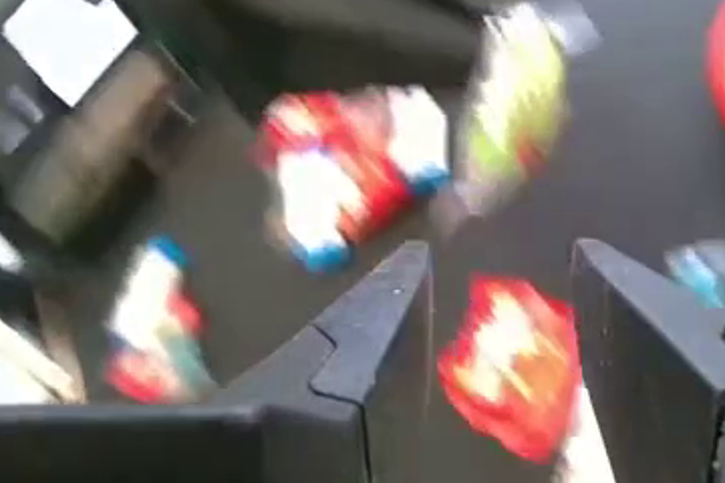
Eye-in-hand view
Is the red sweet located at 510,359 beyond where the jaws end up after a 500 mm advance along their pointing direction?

No

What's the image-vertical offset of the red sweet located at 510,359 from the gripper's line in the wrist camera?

182 mm down

